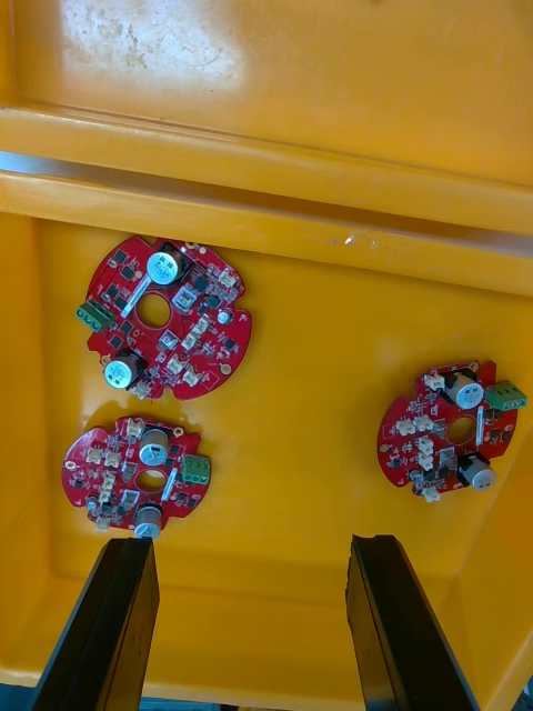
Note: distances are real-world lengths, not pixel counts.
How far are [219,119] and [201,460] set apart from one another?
0.193 metres

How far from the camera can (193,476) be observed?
26.7cm

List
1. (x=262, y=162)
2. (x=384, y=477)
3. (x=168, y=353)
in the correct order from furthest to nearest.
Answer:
(x=384, y=477) → (x=168, y=353) → (x=262, y=162)

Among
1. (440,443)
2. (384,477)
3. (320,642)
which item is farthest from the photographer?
(320,642)

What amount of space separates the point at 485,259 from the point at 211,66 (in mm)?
147

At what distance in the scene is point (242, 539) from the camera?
12.19 inches

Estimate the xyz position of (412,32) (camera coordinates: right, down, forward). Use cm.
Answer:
(7.0, -13.9, 19.2)

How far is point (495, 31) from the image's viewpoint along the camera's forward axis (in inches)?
7.57

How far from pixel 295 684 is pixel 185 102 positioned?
1.163 ft

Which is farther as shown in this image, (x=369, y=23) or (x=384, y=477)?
(x=384, y=477)

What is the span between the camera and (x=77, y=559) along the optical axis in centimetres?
32.0

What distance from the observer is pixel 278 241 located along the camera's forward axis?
0.164 meters

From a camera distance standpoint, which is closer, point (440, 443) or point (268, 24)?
point (268, 24)

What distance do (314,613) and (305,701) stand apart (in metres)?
0.057

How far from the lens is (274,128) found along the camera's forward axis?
0.207m

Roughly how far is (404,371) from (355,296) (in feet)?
0.186

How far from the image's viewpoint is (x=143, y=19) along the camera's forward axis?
19.1 cm

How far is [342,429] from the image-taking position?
10.73 inches

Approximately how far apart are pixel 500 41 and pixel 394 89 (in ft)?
0.161

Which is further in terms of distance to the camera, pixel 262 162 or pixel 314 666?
pixel 314 666

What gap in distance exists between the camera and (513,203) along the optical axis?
159mm

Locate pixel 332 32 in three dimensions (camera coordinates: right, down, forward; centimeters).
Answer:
(3.4, -13.9, 19.2)

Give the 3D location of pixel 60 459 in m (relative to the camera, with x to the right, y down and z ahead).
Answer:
(-0.128, 0.075, 0.284)
